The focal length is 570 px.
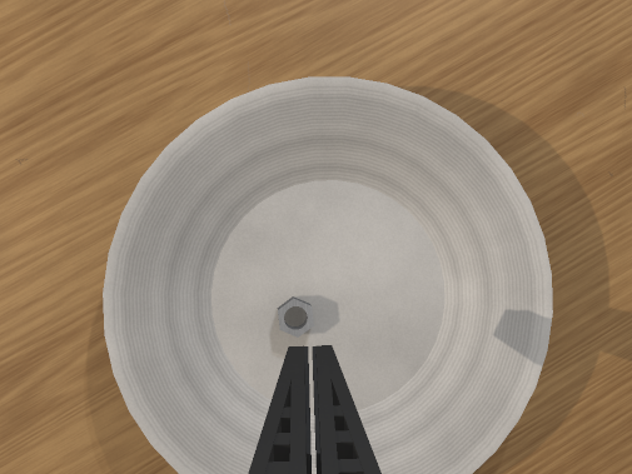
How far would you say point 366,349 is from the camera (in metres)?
0.222

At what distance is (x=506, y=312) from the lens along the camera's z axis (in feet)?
0.706

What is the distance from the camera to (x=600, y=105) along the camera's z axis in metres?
0.233

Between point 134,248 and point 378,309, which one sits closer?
point 134,248

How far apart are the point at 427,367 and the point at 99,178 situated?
146 millimetres

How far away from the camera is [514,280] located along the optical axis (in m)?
0.214

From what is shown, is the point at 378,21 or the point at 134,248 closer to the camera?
the point at 134,248

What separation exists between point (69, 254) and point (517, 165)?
0.179m

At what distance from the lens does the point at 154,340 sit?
0.669 feet

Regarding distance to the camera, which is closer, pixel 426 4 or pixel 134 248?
pixel 134 248

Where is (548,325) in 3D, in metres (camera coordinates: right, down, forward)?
(0.086, 0.033, 0.210)

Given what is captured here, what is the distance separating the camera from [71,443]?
0.216 metres

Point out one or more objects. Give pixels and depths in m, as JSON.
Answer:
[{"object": "plate", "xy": [347, 243], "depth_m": 0.221}, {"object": "nut", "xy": [300, 328], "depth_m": 0.213}]

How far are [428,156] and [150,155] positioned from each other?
0.106 m

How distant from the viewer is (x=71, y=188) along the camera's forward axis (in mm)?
215

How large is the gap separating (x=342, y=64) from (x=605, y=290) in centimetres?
14.2

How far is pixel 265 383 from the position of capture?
218mm

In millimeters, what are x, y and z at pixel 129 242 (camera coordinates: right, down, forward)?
(-65, 2, 198)
